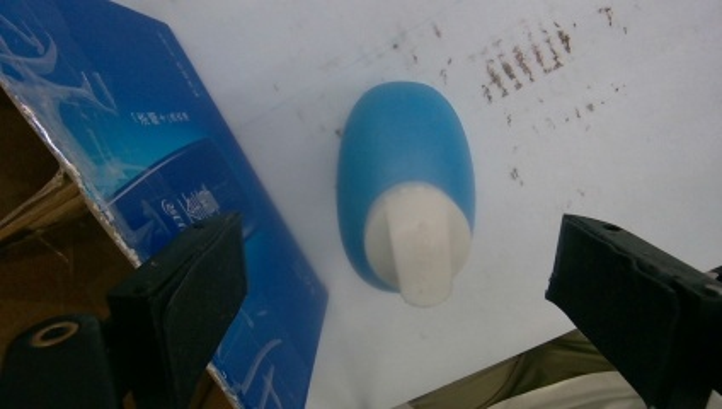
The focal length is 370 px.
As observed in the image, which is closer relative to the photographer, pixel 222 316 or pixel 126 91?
pixel 222 316

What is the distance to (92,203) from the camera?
12.9 centimetres

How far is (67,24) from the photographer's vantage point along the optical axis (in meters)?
0.16

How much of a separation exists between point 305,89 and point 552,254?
0.818 ft

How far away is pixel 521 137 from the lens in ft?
0.96

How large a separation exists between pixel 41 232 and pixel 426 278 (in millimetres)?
224

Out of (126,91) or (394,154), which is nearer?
(394,154)

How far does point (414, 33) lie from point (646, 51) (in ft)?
0.57

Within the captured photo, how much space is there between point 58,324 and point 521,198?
30.7cm

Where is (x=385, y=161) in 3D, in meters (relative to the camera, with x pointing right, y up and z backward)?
(0.009, 0.015, -0.130)

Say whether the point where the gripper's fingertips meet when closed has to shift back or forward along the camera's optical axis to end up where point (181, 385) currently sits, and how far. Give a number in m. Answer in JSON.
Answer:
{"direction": "back", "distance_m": 0.047}

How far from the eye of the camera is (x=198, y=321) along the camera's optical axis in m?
0.07

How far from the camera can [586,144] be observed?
0.29m

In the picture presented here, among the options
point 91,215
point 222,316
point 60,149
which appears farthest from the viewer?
point 91,215

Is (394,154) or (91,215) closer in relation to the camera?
(394,154)

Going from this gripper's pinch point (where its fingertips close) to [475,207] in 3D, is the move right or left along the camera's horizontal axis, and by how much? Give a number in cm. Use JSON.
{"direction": "right", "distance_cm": 8.5}

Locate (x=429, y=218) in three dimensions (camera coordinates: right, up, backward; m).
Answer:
(0.020, -0.004, -0.108)

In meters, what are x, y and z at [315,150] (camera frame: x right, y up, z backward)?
(-0.036, 0.043, -0.293)

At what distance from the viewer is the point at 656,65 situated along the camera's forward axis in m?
0.28

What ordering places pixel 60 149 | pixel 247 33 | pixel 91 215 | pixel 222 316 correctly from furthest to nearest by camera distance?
pixel 247 33 > pixel 91 215 > pixel 60 149 > pixel 222 316

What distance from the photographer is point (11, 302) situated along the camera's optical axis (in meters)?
0.18

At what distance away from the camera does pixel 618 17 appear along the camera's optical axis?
26.8 centimetres

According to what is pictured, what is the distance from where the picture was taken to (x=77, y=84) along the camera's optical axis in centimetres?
14.8

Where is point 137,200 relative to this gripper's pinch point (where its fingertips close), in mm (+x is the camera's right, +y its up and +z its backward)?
(-101, 9, -37)

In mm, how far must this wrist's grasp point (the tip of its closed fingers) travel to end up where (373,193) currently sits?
17

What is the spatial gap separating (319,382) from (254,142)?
23.3cm

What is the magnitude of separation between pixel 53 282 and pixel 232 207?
0.10 meters
